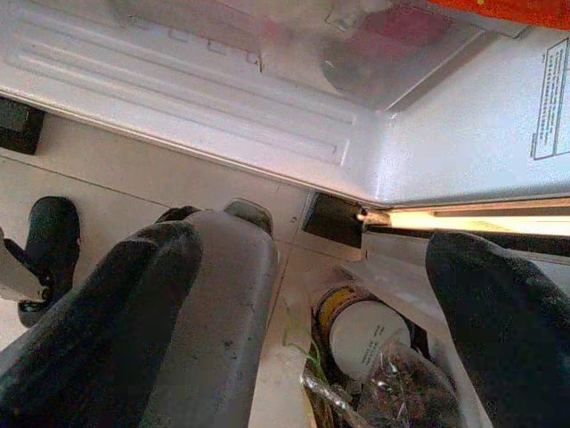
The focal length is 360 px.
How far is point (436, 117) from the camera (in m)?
0.345
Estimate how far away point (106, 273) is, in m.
0.068
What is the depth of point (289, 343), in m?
0.612
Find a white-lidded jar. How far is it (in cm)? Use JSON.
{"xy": [360, 334], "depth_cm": 47.8}
